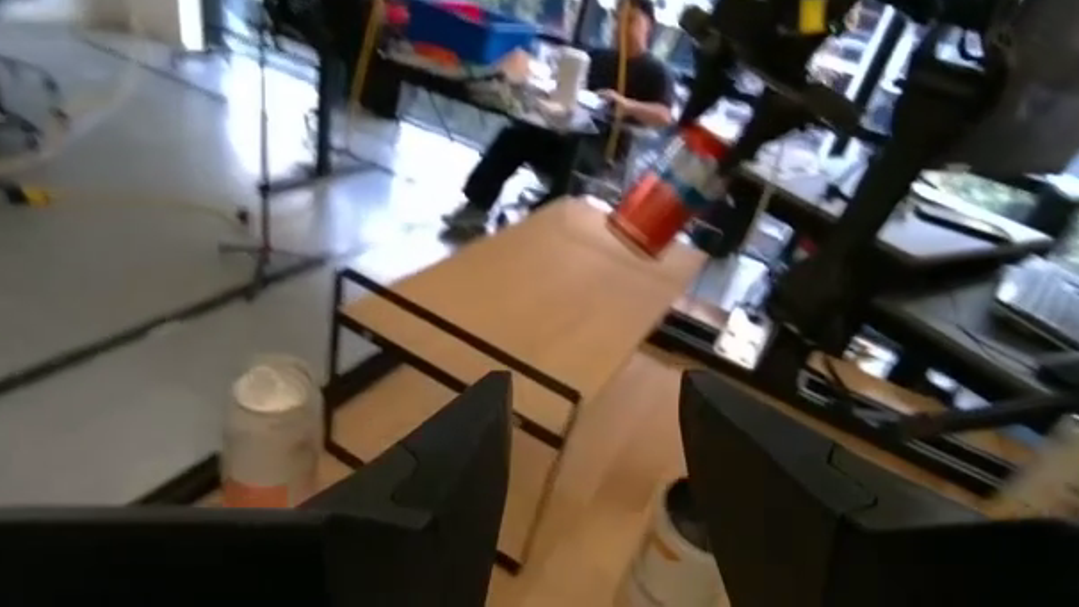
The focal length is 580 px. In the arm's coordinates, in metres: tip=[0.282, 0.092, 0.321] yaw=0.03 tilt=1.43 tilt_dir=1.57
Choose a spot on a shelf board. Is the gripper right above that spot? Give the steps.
Shelf board: pixel (554, 314)
Spot straight below the gripper: below the image
Error right in the image ~ 0.044 m
Error up in the image ~ 0.341 m
Image right, in the arm's axes = (cos(yaw), sin(yaw)) = (cos(0.03), sin(0.03)) = (1.000, 0.030)
Image up, in the arm's axes = (-sin(yaw), cos(yaw)) = (-0.030, 1.000)
Move = error right * image right + error up * image up = 0.044 * (1.000, 0.030) + 0.341 * (-0.030, 1.000) = (0.034, 0.342) m
Target = tip + move = (0.282, 0.092) + (0.034, 0.342) = (0.316, 0.434) m
Length of the move = sqrt(0.034**2 + 0.342**2) = 0.344 m
Lined up (within 0.02 m)? 0.344 >= 0.02, so no
